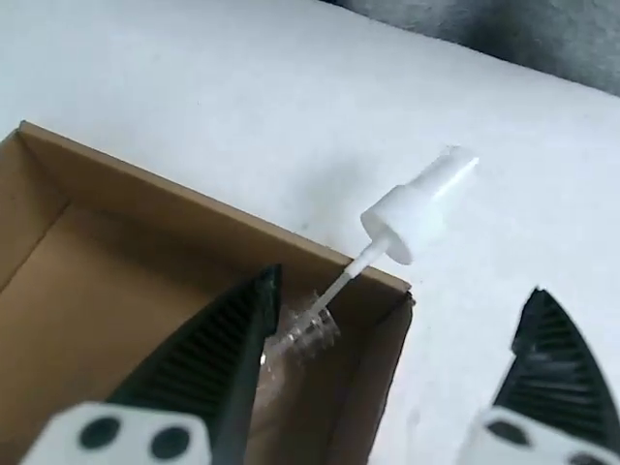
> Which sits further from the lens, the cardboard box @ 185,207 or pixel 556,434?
The cardboard box @ 185,207
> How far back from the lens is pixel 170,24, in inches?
10.4 in
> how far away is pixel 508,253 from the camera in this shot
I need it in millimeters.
215 mm
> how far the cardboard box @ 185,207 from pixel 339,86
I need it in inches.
5.1 in
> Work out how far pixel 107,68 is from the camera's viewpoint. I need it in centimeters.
24.5 cm
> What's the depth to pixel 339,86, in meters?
0.253 m
